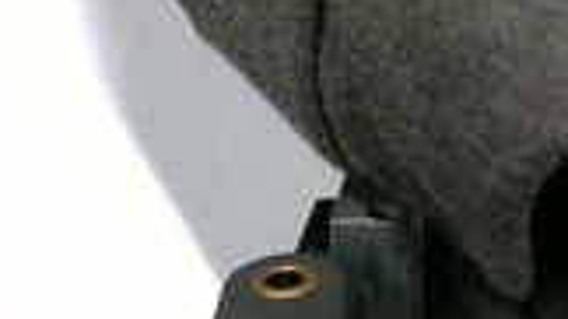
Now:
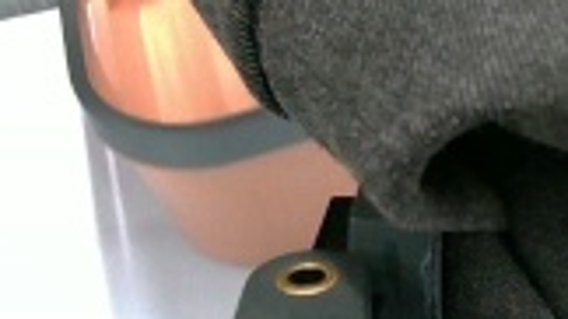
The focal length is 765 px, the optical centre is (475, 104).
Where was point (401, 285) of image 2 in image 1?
on the gripper
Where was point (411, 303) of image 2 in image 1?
on the gripper
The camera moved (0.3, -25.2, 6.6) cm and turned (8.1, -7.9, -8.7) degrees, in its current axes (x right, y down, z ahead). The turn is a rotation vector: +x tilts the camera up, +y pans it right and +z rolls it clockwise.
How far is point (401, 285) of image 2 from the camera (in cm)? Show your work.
Match in image 1: it moves with the camera, so can't triangulate
Estimated depth ~ 8.0 cm
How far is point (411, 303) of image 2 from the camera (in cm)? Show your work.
Match in image 1: it moves with the camera, so can't triangulate
Estimated depth ~ 8.0 cm
